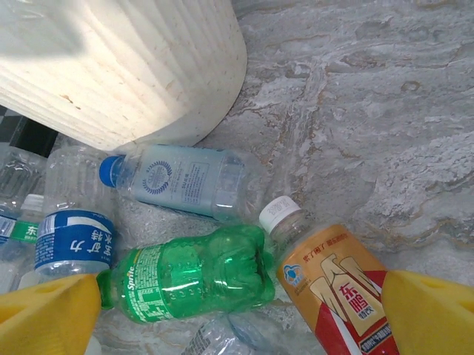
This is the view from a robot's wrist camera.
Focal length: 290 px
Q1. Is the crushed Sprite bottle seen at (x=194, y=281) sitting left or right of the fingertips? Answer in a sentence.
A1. To reach the crushed Sprite bottle seen at (x=194, y=281), the hand has to go left.

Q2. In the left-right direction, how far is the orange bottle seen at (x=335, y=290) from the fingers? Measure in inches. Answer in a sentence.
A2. The side-to-side move that centers the gripper on the orange bottle seen at (x=335, y=290) is 2.1 inches to the right.

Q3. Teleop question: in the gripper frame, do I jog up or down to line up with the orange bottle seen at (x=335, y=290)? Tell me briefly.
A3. It's down.

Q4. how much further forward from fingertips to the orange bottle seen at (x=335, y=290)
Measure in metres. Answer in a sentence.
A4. The orange bottle seen at (x=335, y=290) lies ahead of the gripper tips, along the gripper axis, by 0.050 metres.

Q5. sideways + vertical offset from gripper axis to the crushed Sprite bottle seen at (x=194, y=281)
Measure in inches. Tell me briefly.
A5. You'd move 1.2 inches to the left and 3.0 inches down.

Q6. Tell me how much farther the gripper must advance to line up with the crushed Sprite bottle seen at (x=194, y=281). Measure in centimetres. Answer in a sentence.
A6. Moving straight along its axis, the tool tip reaches the level of the crushed Sprite bottle seen at (x=194, y=281) after 7.8 centimetres.

